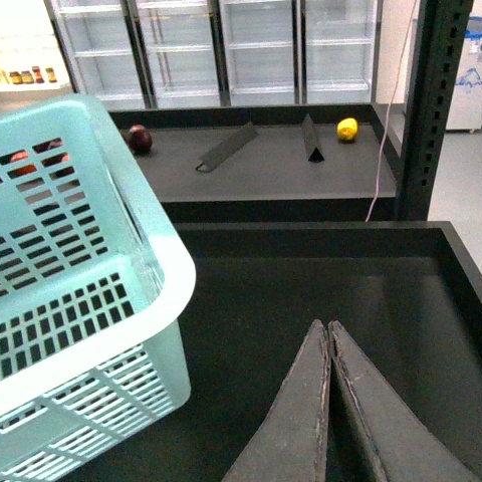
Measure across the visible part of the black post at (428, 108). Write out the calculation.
Actual size: about 6.8 cm
Opposite edges: (408, 104), (448, 112)
Size in pixels = sqrt((448 - 408)^2 + (112 - 104)^2) = 41 px
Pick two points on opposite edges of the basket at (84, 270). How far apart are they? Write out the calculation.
Actual size: about 31.7 cm
Opposite edges: (83, 95), (83, 463)
Size in pixels = 463 - 95 = 368 px
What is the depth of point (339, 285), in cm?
74.1
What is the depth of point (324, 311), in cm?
68.8
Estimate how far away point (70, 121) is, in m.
0.368
